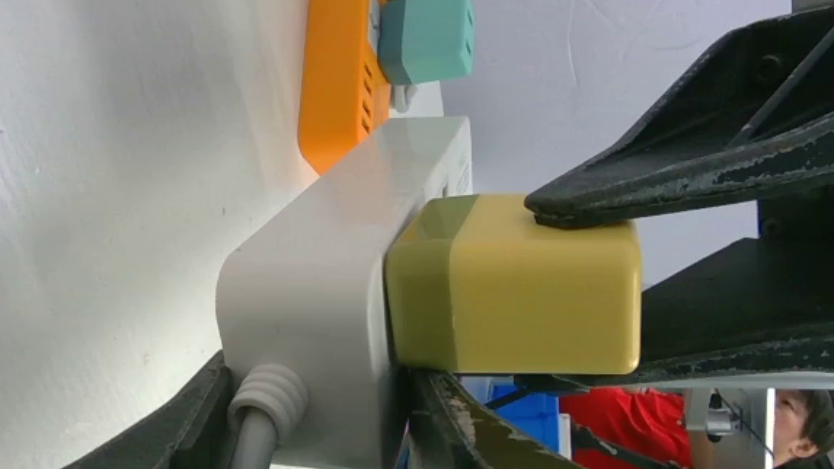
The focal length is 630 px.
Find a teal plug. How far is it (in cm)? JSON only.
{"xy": [425, 54], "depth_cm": 31.8}
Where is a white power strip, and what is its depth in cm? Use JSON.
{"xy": [300, 284], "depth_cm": 11.3}
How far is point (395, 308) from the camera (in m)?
0.12
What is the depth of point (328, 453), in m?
0.12
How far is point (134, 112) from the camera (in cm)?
19.1
